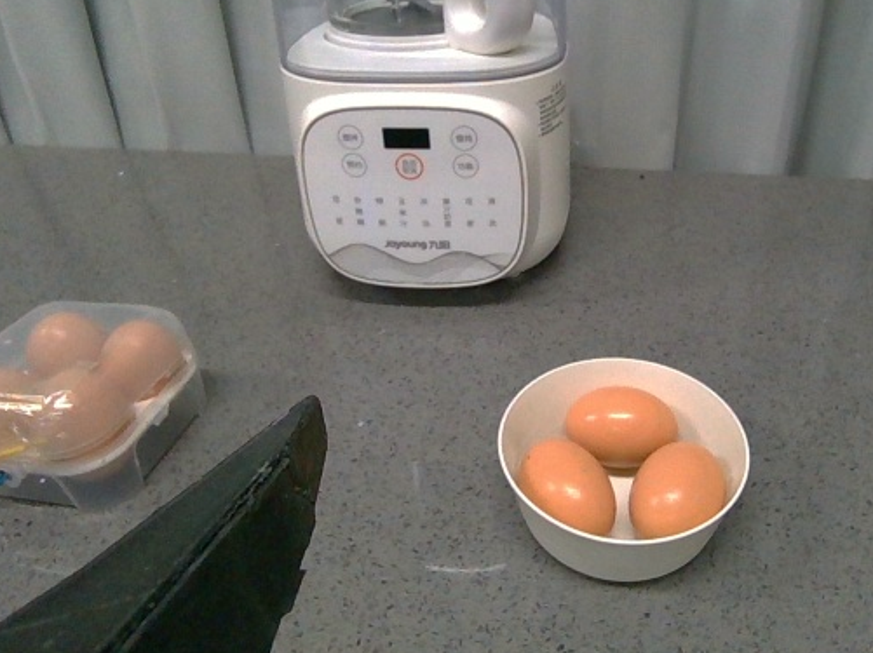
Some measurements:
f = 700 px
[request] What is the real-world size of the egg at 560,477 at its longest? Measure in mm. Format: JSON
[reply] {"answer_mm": 48}
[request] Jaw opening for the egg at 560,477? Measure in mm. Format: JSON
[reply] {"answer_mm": 33}
